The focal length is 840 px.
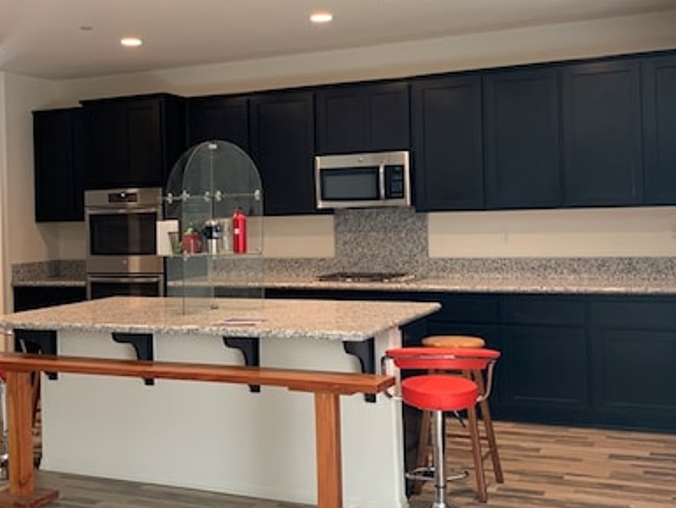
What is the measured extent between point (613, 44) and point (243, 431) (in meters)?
3.60

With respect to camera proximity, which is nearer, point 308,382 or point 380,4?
point 308,382

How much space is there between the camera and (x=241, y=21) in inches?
209

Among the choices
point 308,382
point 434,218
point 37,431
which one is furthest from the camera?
point 434,218

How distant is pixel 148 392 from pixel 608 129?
10.9 ft

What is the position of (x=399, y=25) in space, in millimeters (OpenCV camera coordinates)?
(417, -1551, 5620)

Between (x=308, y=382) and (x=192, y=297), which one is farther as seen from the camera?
(x=192, y=297)

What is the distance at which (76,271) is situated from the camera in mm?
7391

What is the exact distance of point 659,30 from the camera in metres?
5.55

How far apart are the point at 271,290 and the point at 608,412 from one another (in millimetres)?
2415

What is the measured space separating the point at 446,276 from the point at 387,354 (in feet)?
8.17

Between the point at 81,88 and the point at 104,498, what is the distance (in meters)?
4.25

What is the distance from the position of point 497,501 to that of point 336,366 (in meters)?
1.00

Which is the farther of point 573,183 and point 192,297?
point 573,183

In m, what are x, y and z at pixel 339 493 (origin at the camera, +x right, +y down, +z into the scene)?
(0.00, 0.98, 3.50)

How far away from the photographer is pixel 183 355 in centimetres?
426

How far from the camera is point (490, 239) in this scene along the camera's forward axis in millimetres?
6111

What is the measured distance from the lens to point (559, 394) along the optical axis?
17.8 ft

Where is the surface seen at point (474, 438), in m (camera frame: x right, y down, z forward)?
(0.61, 0.82, 3.81)

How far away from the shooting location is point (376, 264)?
643 cm

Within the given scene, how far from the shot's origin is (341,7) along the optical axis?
5.03m

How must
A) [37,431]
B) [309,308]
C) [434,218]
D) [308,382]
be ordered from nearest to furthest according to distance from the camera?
1. [308,382]
2. [309,308]
3. [37,431]
4. [434,218]

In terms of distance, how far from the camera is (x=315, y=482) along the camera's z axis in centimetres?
413
